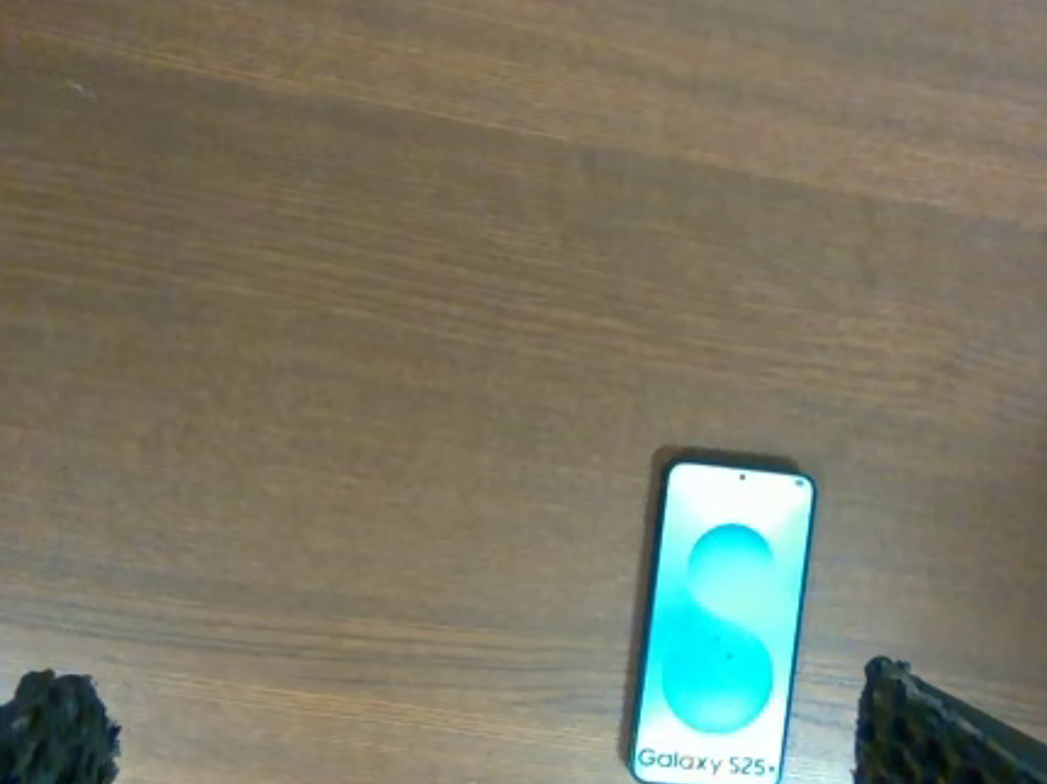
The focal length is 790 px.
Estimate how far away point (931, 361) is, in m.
0.40
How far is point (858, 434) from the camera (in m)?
0.40
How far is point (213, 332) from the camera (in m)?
0.37
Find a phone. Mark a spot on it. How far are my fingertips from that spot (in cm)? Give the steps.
Where the fingertips would meet: at (480, 717), depth ~ 9.5 cm
Phone: at (734, 517), depth ~ 38.2 cm
Ahead = object depth - fingertip depth = 38.2 - 9.5 = 28.7 cm
Right of the fingertips ~ 11.9 cm
Down from the fingertips ~ 0.5 cm
Straight-line distance = sqrt(ahead**2 + right**2 + down**2) = sqrt(28.7**2 + 11.9**2 + 0.5**2) = 31.1 cm
